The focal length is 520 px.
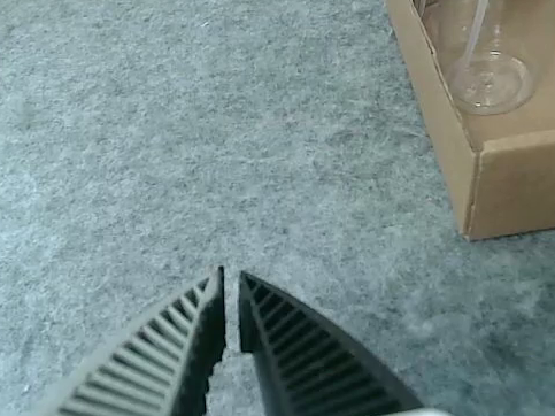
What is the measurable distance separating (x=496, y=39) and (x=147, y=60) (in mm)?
195

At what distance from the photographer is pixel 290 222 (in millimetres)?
223

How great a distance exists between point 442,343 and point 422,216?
0.170 ft

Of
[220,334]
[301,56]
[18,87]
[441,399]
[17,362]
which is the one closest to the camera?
[220,334]

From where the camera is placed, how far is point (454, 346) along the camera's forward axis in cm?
17.9

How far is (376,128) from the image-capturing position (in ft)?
0.790

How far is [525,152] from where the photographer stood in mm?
153

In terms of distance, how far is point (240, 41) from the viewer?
30.0 centimetres

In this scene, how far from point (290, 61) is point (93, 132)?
0.115 metres

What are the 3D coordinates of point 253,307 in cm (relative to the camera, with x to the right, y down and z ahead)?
(-0.5, 2.2, 11.6)

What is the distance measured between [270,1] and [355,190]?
0.506ft

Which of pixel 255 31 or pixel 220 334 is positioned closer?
pixel 220 334

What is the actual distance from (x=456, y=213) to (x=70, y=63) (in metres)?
0.257

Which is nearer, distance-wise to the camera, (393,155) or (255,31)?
(393,155)

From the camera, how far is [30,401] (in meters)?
0.206

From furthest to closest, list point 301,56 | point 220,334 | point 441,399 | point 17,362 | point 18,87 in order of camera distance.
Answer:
point 18,87, point 301,56, point 17,362, point 441,399, point 220,334

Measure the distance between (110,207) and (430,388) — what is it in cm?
16.5

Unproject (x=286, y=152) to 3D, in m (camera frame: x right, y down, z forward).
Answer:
(0.004, -0.027, 0.246)

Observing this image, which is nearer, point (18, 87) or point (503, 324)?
point (503, 324)

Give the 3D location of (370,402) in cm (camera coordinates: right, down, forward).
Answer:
(1.5, 3.2, 8.6)

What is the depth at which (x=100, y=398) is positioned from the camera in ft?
0.284

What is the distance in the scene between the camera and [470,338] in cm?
17.9

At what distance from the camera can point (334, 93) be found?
260 mm
